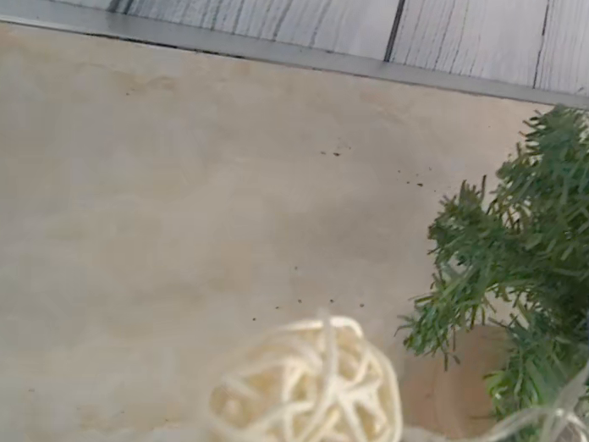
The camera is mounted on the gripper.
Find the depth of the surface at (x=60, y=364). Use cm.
About 33.6 cm.

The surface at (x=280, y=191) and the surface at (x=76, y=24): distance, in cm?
Estimated: 16.5 cm.

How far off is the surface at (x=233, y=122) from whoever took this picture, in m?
I'd estimate 0.454 m.

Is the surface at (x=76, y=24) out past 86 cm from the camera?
no

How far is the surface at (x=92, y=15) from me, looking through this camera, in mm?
The surface at (x=92, y=15) sits about 453 mm away.

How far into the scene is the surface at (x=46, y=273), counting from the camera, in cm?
Estimated at 35.6 cm.

